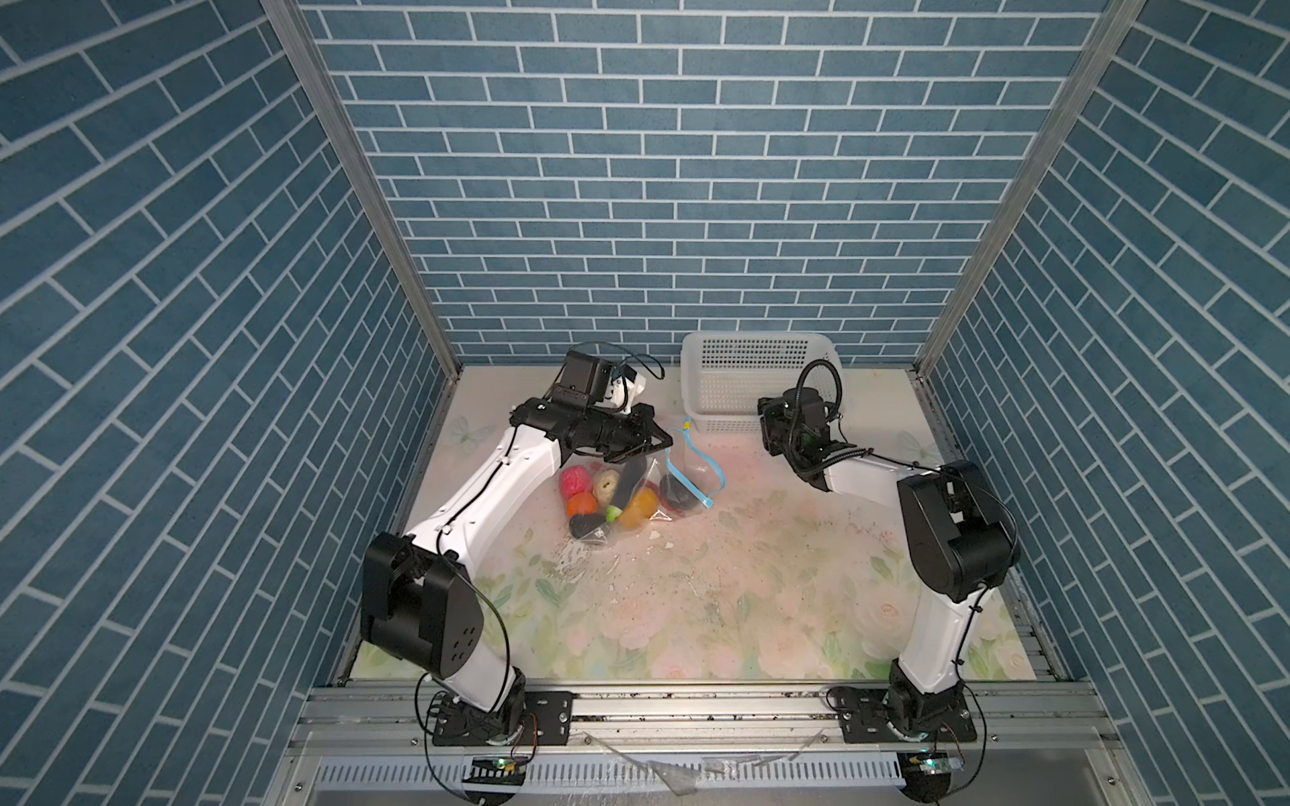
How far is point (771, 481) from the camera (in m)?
1.030
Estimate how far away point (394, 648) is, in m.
0.456
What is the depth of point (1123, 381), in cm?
72.1
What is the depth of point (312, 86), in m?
0.768
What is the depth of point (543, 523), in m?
0.964
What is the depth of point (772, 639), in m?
0.832
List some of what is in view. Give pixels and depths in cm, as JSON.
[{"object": "aluminium front rail", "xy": [331, 719], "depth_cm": 76.1}]
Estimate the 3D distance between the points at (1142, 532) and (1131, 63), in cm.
67.8
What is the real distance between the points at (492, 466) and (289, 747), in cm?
61.3
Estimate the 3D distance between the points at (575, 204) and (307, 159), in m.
0.425
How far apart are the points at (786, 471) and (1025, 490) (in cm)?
43.8
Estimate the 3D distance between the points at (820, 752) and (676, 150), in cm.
99.4
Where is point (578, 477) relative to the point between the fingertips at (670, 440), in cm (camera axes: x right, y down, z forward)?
-17.9, 7.9, 15.0
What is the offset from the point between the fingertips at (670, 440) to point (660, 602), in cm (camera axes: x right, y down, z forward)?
-1.9, 28.7, 6.3
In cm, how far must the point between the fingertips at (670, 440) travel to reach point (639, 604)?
30.1
